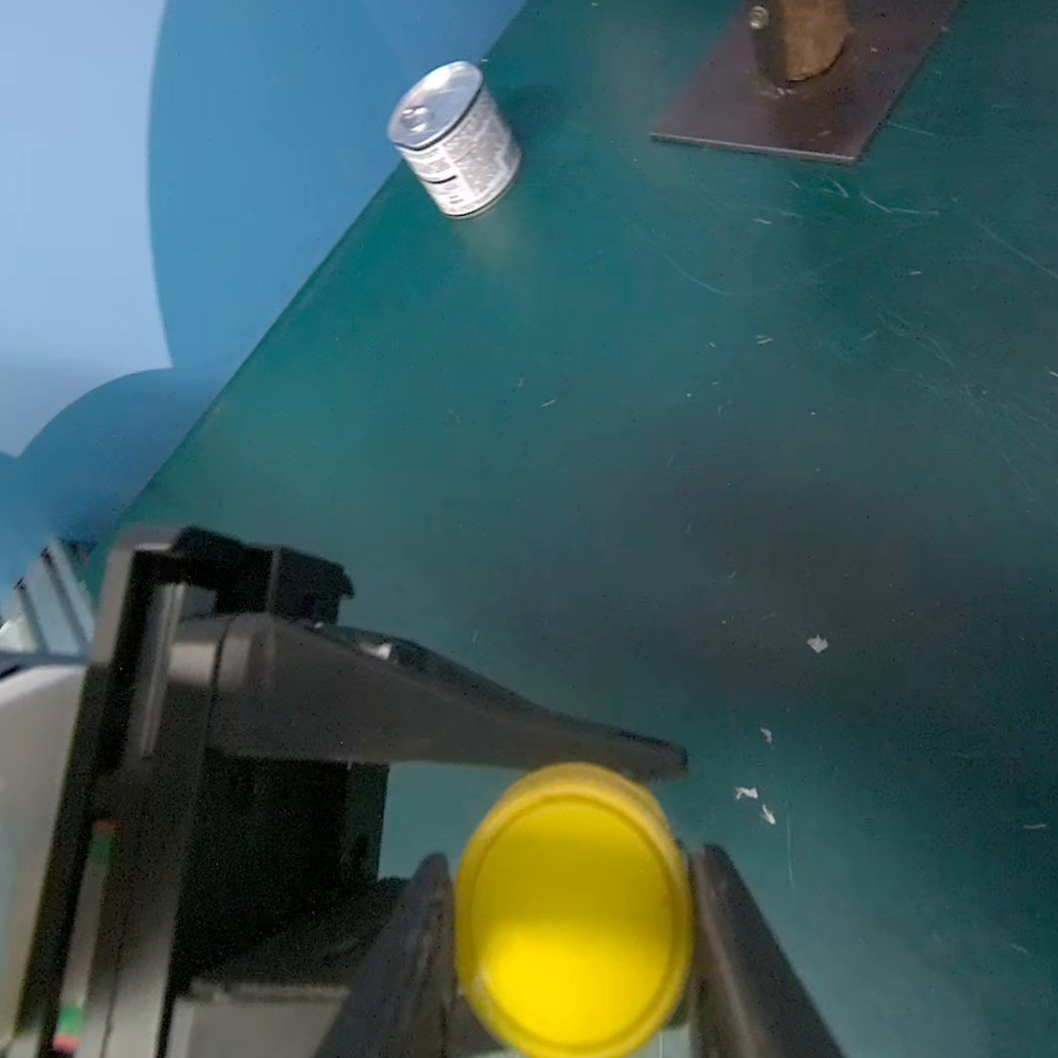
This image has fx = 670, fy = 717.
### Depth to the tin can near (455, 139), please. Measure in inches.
Roughly 17.9 in.

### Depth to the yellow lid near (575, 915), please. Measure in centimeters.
Roughly 8.7 cm.

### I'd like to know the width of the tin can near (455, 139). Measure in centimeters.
Roughly 7.1 cm.

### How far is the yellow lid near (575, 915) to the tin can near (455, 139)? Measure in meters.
Roughly 0.474 m.

